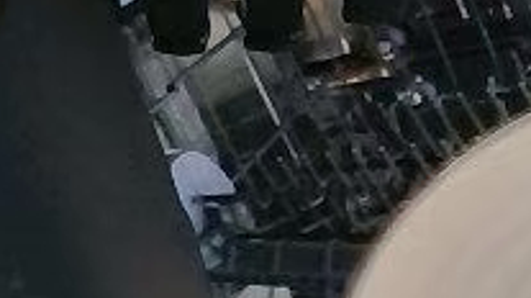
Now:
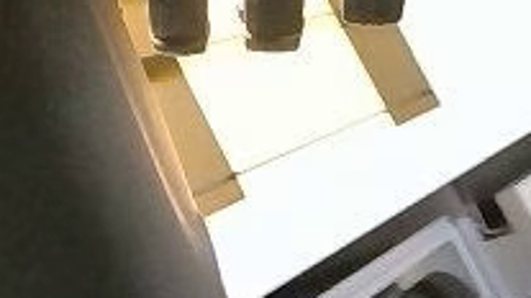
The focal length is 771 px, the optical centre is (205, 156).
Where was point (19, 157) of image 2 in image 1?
on the gripper
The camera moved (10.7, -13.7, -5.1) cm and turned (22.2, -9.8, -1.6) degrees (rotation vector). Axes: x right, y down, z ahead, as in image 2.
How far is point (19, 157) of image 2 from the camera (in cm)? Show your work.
In image 1: it moves with the camera, so can't triangulate
Depth by eye ≈ 5.9 cm
